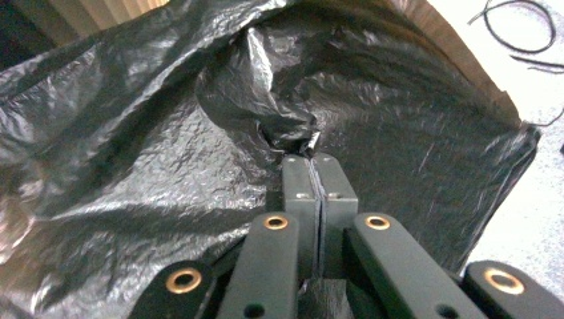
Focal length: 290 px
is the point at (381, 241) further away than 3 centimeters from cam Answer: yes
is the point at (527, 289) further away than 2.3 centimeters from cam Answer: yes
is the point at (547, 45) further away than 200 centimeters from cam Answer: no
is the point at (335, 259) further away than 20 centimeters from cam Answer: no
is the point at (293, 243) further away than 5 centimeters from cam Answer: yes
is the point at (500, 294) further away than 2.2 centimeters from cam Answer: yes
